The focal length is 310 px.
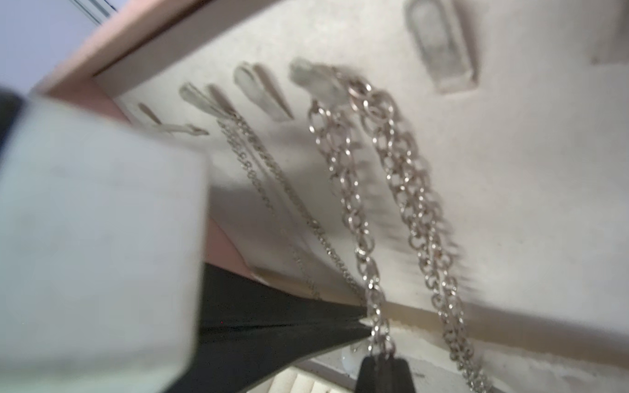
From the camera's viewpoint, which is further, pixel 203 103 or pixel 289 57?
pixel 203 103

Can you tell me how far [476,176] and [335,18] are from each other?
4.8 cm

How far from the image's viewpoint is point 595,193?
0.191 ft

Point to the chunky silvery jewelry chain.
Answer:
[406, 179]

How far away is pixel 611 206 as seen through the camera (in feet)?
0.191

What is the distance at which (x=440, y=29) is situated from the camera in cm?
5.4

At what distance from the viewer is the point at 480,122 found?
6.3 cm

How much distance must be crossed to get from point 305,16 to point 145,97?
0.085 meters

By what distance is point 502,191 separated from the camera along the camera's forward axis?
0.072 metres

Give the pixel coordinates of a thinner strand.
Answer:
(314, 226)

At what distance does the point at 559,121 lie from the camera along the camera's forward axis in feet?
0.173

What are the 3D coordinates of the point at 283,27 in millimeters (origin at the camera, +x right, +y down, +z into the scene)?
(-7, -37, 74)

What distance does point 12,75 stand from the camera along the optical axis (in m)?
0.519

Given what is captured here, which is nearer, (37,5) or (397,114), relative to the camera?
(397,114)

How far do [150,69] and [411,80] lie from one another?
87 millimetres

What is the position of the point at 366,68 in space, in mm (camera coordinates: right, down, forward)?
(12, -27, 69)

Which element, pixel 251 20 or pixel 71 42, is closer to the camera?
pixel 251 20

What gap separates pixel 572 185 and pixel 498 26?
0.126 feet

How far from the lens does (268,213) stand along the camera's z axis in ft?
0.481
